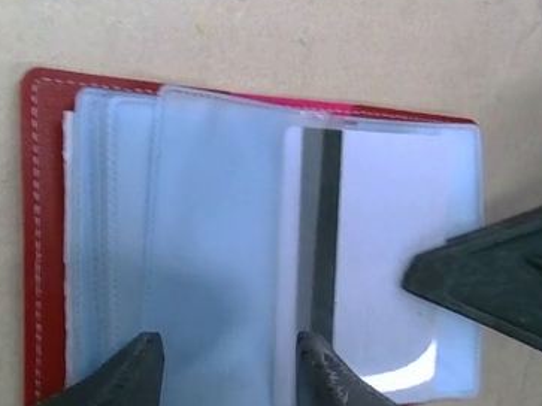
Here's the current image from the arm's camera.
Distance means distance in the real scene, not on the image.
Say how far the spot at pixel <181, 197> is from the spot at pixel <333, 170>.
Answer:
About 4.9 centimeters apart.
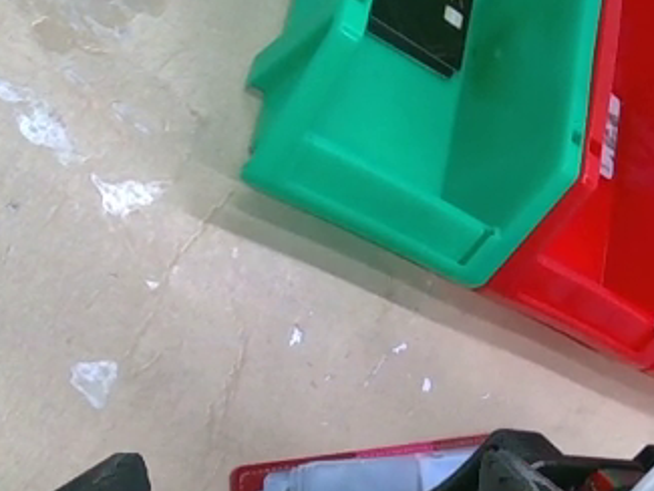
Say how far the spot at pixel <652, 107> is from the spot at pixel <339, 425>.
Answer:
About 27.6 centimeters apart.
